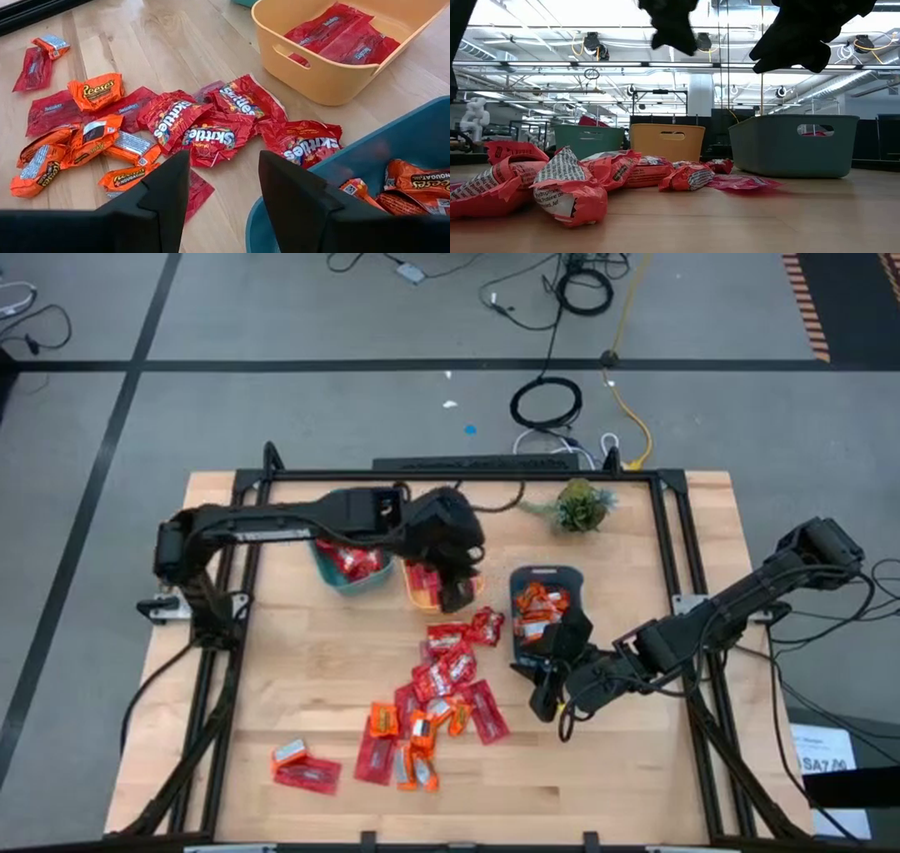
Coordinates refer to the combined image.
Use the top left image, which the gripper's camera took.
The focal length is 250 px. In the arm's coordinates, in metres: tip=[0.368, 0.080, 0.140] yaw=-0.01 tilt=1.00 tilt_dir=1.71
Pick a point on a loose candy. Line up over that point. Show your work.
Loose candy: at (184, 128)
Going straight down, the gripper lands at: (251, 229)
Error right in the picture ≈ -0.059 m
Error up in the picture ≈ 0.098 m
Picture right, in the arm's axes = (cos(yaw), sin(yaw)) = (cos(-0.01), sin(-0.01)) = (1.000, -0.010)
Picture up, in the arm's axes = (-sin(yaw), cos(yaw)) = (0.010, 1.000)
Move = error right · picture right + error up · picture up = -0.059 · (1.000, -0.010) + 0.098 · (0.010, 1.000) = (-0.058, 0.099) m
Goal = tip + move = (0.368, 0.080) + (-0.058, 0.099) = (0.310, 0.179) m
Distance to move = √((-0.058)² + 0.099²) = 0.115 m
Lined up to begin with (within 0.02 m)? 0.115 ≥ 0.02, so no
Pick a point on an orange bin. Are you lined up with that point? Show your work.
Orange bin: at (325, 82)
Going straight down, the gripper lands at: (251, 229)
Error right in the picture ≈ 0.088 m
Error up in the picture ≈ 0.120 m
Picture right, in the arm's axes = (cos(yaw), sin(yaw)) = (cos(-0.01), sin(-0.01)) = (1.000, -0.010)
Picture up, in the arm's axes = (-sin(yaw), cos(yaw)) = (0.010, 1.000)
Move = error right · picture right + error up · picture up = 0.088 · (1.000, -0.010) + 0.120 · (0.010, 1.000) = (0.089, 0.119) m
Goal = tip + move = (0.368, 0.080) + (0.089, 0.119) = (0.457, 0.199) m
Distance to move = √(0.089² + 0.119²) = 0.149 m
Lined up (within 0.02 m)? 0.149 ≥ 0.02, so no
